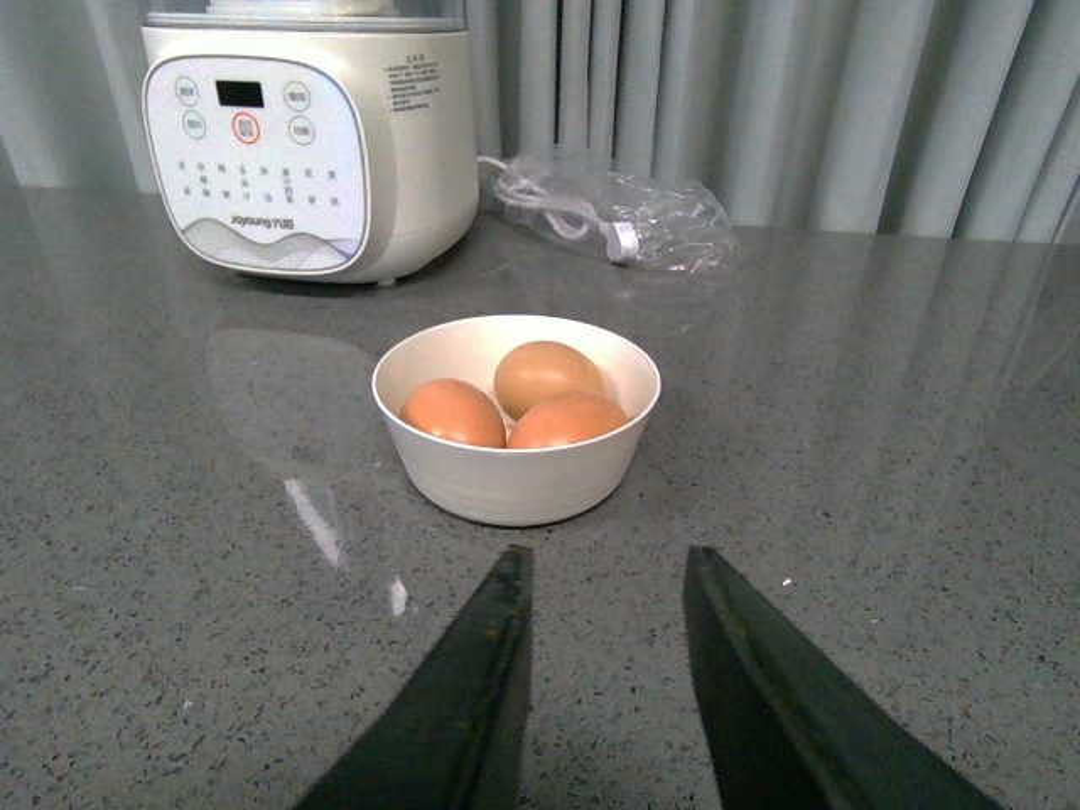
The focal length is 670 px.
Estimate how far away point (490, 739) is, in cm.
7.1
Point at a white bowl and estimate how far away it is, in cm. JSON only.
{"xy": [500, 488], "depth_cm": 24.7}
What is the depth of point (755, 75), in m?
0.621
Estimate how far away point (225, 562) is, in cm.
24.9
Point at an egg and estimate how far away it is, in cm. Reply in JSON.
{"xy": [448, 409], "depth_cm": 26.8}
